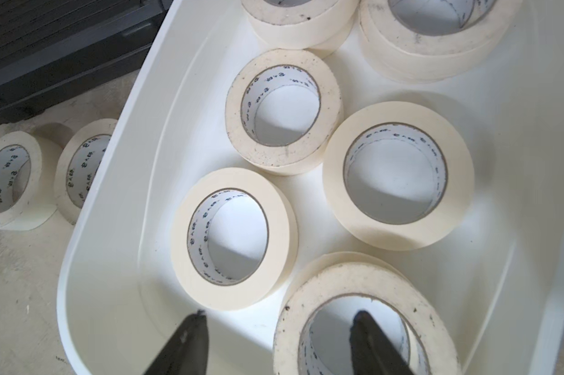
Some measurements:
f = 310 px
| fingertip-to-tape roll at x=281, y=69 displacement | right by 0.2 inches, up by 0.9 inches and forward by 9.9 inches |
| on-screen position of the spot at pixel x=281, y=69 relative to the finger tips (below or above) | above |
